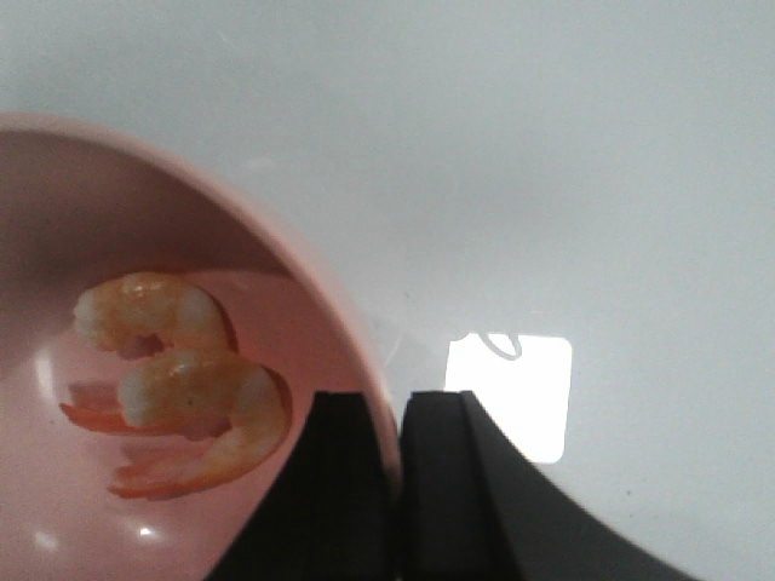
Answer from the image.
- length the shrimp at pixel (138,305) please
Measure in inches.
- 1.4 in.
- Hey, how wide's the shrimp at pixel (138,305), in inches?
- 0.6 in.
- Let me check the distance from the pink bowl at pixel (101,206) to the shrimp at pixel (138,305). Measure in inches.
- 1.1 in.
